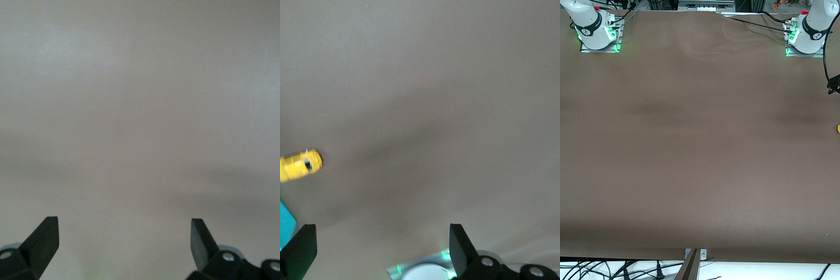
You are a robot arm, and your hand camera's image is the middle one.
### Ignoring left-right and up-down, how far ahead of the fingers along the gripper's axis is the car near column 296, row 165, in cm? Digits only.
30.1

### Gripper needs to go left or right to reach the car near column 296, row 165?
left

